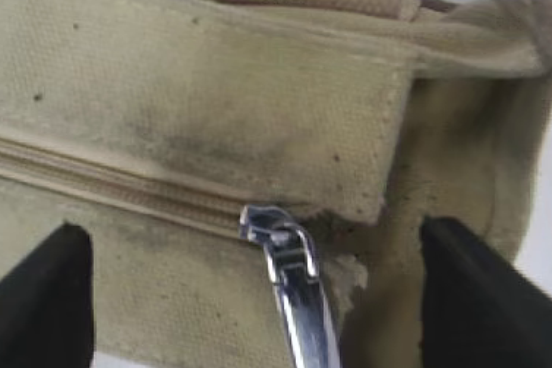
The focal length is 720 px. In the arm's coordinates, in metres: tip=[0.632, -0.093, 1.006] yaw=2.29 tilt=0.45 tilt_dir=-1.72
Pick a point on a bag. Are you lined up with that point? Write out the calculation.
Bag: pixel (135, 90)
Going straight down, the gripper lands at: (288, 249)
Error right in the image ≈ -0.036 m
Error up in the image ≈ 0.032 m
Image right, in the arm's axes = (cos(yaw), sin(yaw)) = (cos(2.29), sin(2.29)) = (-0.659, 0.752)
Image up, in the arm's axes = (-sin(yaw), cos(yaw)) = (-0.752, -0.659)
Move = error right × image right + error up × image up = -0.036 × (-0.659, 0.752) + 0.032 × (-0.752, -0.659) = (0.000, -0.048) m
Target = tip + move = (0.632, -0.093) + (0.000, -0.048) = (0.632, -0.141) m
Distance to move = √(0.000² + (-0.048)²) = 0.048 m
Lined up (within 0.02 m)? 0.048 ≥ 0.02, so no
